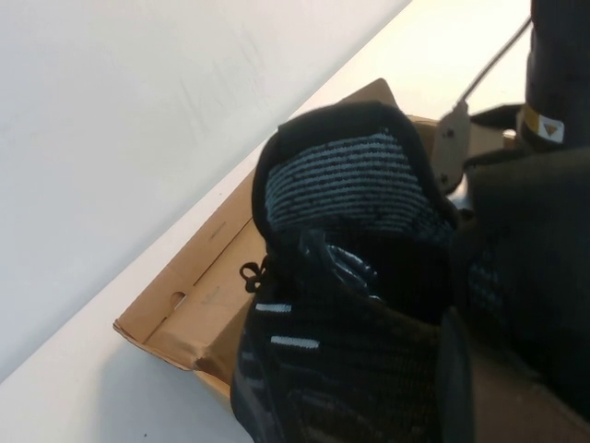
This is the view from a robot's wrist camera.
point (119, 258) distance to camera = 75 centimeters.
depth reading for point (242, 161) = 83 centimeters.
point (52, 376) ↔ point (546, 427) distance = 70 centimeters.
